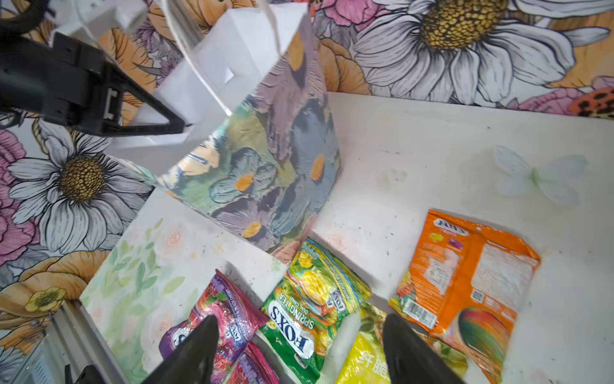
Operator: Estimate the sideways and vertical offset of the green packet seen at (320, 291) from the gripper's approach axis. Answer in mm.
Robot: right: 27 mm, down: 168 mm
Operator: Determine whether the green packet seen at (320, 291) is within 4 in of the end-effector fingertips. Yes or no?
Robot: no
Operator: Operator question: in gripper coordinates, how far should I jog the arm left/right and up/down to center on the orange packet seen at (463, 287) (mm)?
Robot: right: 201 mm, down: 121 mm
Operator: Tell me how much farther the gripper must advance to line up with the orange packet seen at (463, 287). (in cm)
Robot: 13.4 cm
